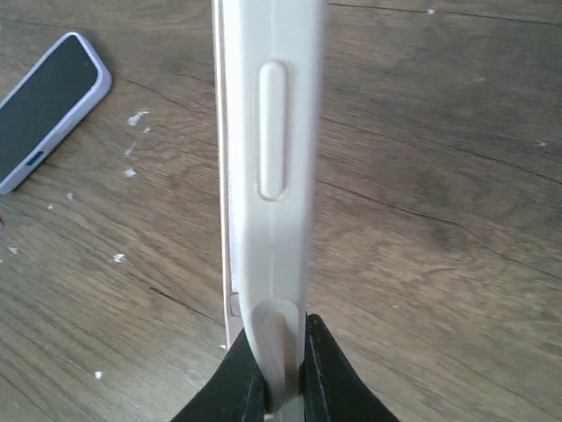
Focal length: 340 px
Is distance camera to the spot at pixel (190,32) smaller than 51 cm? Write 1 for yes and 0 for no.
1
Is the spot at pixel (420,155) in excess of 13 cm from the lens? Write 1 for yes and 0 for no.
1
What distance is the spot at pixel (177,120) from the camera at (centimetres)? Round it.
~26 cm
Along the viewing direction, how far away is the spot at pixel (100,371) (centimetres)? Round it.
~25 cm
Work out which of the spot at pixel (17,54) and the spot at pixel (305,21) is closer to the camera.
the spot at pixel (305,21)
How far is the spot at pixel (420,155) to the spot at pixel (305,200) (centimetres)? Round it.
~17 cm
